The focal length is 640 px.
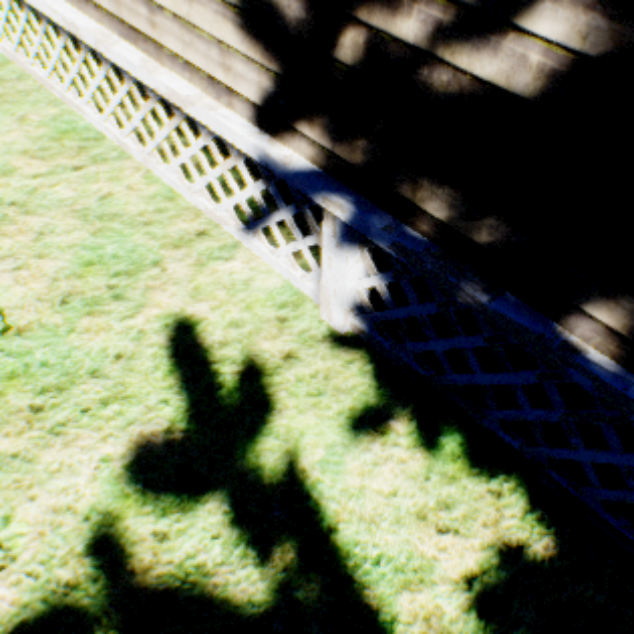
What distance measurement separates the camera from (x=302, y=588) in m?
2.99

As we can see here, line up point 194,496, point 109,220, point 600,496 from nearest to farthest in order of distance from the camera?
point 600,496 → point 194,496 → point 109,220

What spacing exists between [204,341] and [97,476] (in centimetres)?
91

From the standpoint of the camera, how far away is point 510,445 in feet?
11.0

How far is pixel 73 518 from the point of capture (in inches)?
127

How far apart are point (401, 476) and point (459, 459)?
1.06 feet

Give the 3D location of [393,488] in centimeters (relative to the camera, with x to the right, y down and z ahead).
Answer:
(40, 83, 329)

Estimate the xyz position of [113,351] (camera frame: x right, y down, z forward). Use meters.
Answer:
(-1.10, 0.17, 3.86)

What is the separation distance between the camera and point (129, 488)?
3.32 metres

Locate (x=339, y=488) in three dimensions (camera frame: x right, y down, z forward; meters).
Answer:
(0.13, 0.82, 3.29)

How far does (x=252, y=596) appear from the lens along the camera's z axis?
2.98m

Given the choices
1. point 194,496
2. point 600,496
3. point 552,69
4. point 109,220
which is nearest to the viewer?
point 552,69

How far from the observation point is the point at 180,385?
3.70 m

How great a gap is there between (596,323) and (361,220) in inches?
46.4

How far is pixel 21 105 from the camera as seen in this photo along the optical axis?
5.59 m

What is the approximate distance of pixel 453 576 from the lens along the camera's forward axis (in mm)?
3002

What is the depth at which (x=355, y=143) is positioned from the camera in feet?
9.63

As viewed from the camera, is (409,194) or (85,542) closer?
(409,194)

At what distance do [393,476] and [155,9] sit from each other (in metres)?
2.89

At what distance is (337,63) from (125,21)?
1.92 metres

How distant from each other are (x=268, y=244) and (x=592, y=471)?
94.6 inches

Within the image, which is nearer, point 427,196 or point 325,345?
point 427,196

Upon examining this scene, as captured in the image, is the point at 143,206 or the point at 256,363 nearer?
the point at 256,363
